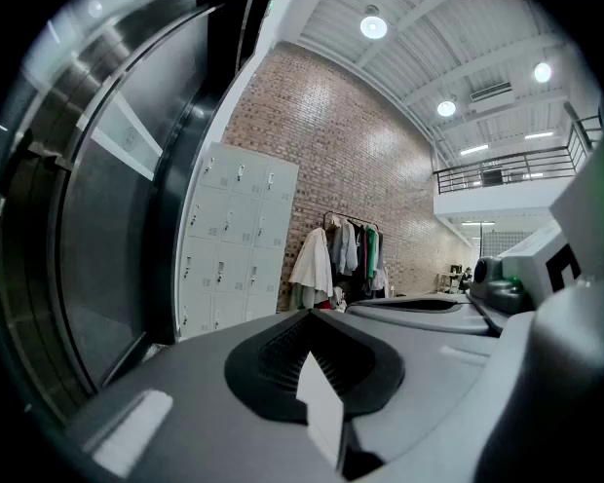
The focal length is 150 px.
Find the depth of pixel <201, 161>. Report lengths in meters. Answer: 1.057 meters
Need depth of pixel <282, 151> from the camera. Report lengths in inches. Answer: 69.6 inches
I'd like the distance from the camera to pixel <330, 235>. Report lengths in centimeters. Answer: 191.6 centimeters
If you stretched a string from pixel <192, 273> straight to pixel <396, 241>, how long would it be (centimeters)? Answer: 338.3 centimeters
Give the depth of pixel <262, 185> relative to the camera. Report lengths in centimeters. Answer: 128.9 centimeters
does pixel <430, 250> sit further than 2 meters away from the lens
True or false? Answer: true
